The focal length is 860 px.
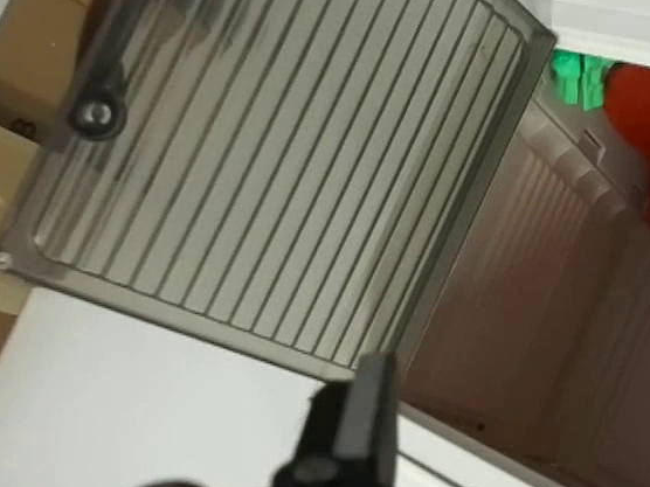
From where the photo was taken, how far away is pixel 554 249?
23.24 inches

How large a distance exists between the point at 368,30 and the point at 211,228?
0.111 meters

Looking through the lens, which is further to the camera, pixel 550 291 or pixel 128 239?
pixel 550 291

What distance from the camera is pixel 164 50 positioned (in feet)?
1.127

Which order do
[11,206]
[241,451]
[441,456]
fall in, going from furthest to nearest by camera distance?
[241,451] > [441,456] > [11,206]

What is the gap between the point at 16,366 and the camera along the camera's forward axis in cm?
121.4

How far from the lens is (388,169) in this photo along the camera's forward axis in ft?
1.335

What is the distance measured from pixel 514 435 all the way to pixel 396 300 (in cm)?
25.0

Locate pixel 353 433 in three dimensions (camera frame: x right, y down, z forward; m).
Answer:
(0.004, 0.028, 0.126)

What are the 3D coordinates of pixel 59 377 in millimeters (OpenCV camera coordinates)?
(-333, 174, 1160)

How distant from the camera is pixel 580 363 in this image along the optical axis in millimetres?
656

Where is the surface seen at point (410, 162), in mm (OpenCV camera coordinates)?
(42, -39, 412)

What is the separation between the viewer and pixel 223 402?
38.41 inches

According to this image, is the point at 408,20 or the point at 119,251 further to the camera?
the point at 408,20

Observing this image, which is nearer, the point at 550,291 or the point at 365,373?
the point at 365,373

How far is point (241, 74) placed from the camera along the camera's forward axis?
0.360 meters

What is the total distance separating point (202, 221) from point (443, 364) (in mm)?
232

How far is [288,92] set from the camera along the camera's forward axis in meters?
0.372

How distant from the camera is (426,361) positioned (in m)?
0.527

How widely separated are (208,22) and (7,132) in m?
0.738

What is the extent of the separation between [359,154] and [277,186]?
0.139 ft

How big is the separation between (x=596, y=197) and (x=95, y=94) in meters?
0.387

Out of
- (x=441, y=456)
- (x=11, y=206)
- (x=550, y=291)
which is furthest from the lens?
(x=550, y=291)
